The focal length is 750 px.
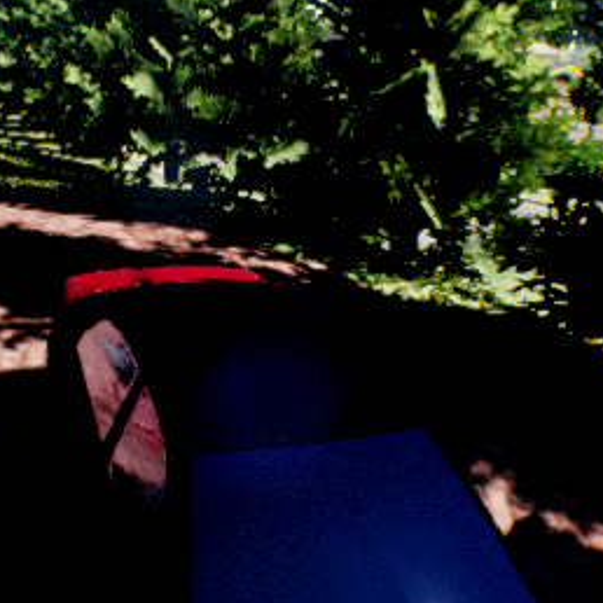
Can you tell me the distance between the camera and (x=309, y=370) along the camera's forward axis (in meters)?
3.96

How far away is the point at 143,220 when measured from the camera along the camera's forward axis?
37.2 ft

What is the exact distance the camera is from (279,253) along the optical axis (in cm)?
1039

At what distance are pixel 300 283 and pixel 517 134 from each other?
382 centimetres

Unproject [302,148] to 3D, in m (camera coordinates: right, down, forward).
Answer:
(-0.04, -2.22, 10.74)

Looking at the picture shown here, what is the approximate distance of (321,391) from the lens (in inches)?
150

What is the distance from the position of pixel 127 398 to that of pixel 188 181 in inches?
473

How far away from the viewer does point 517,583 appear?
11.5 ft

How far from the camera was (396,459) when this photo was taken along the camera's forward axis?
3654 millimetres

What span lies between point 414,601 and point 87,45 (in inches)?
986

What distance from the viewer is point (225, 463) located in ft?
11.0

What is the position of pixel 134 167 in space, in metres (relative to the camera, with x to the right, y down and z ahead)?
(-6.85, -5.46, 29.38)

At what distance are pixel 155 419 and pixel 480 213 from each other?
296 inches

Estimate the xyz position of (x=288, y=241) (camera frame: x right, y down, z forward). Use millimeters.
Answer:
(-247, -900, 11044)

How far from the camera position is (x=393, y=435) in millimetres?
3748

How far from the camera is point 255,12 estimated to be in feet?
50.2
